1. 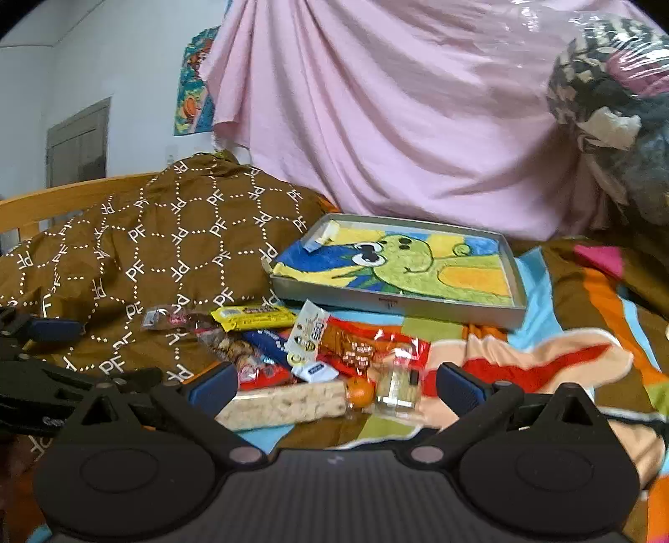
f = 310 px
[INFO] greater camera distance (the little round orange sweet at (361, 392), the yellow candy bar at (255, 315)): The yellow candy bar
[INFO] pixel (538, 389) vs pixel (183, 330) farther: Pixel (183, 330)
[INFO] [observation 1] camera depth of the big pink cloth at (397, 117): 57.6 cm
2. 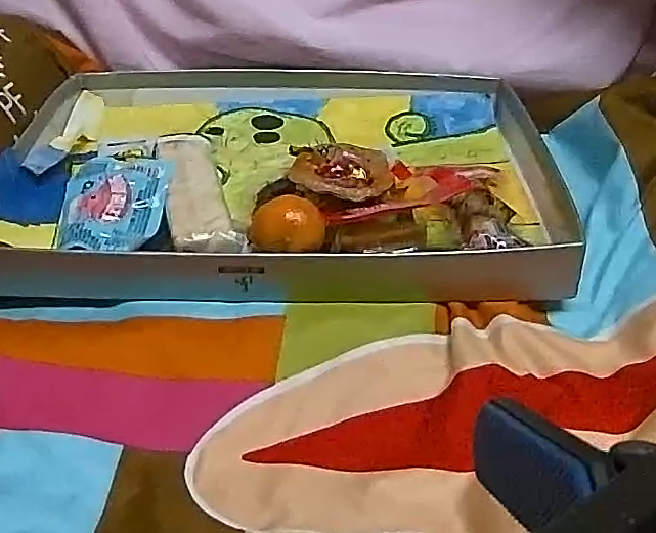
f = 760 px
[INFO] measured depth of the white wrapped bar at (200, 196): 43.0 cm
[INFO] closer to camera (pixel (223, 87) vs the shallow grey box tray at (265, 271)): The shallow grey box tray at (265, 271)
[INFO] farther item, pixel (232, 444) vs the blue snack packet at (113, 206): The blue snack packet at (113, 206)
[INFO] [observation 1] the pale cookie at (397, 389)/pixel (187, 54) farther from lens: Pixel (187, 54)
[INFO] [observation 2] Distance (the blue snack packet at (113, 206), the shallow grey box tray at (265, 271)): 10.1 cm
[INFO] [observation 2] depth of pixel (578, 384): 35.2 cm
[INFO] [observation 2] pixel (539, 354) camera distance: 37.1 cm
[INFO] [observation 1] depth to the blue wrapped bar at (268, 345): 34.2 cm
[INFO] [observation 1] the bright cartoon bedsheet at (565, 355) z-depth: 28.3 cm
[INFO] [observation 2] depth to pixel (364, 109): 58.8 cm
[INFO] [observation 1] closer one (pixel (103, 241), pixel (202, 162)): Pixel (103, 241)
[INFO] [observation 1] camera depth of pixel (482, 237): 54.0 cm
